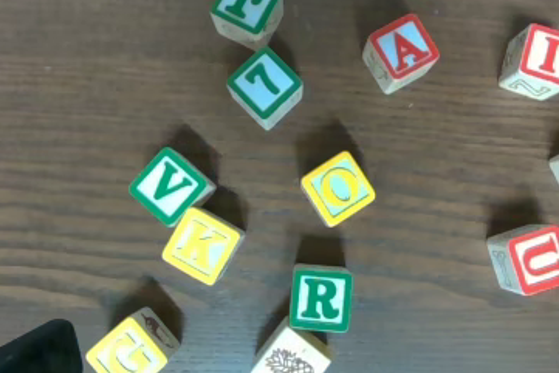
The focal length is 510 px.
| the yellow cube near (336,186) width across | 3.0 cm |
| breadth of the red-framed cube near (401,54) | 3.6 cm |
